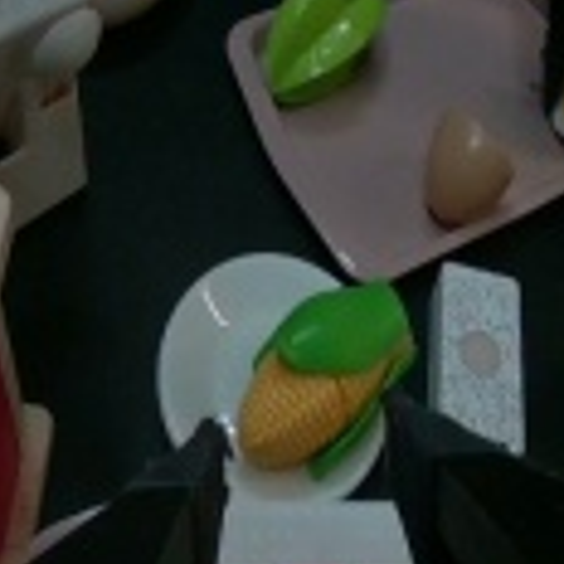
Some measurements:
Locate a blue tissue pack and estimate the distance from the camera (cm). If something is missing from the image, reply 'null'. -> null
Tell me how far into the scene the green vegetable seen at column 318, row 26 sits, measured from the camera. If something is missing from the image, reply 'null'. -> The camera is 45.5 cm from the green vegetable seen at column 318, row 26.
